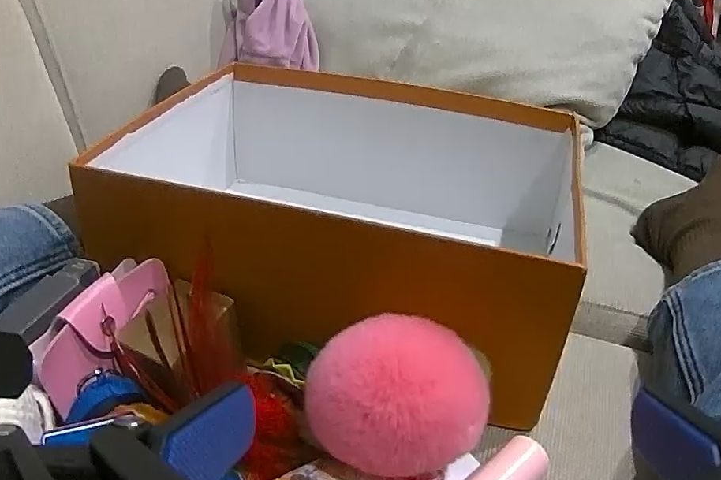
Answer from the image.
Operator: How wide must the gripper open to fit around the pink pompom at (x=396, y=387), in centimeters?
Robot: Roughly 8.7 cm.
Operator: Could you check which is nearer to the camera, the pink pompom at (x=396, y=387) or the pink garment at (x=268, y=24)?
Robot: The pink pompom.
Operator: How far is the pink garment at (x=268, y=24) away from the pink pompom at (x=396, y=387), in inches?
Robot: Roughly 20.4 in.
